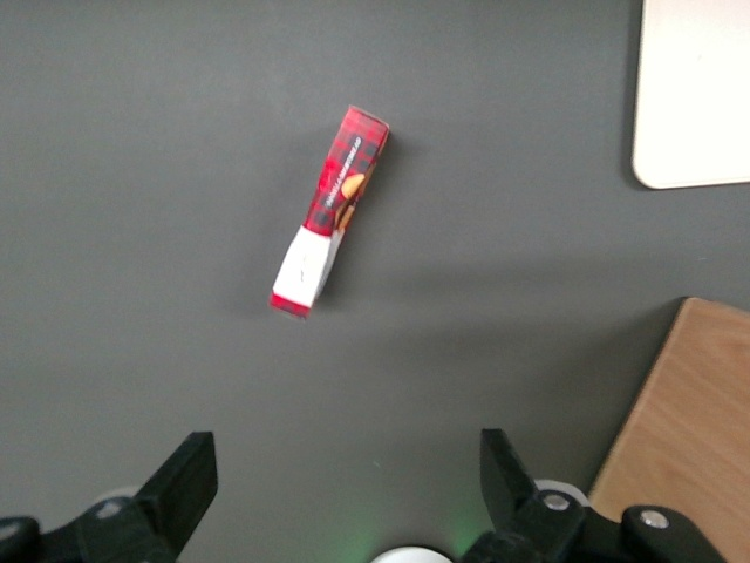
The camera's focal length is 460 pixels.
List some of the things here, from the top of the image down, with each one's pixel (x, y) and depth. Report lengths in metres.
1. white rectangular tray: [693, 119]; 0.497 m
2. red and white box: [350, 160]; 0.414 m
3. brown wooden board: [683, 445]; 0.499 m

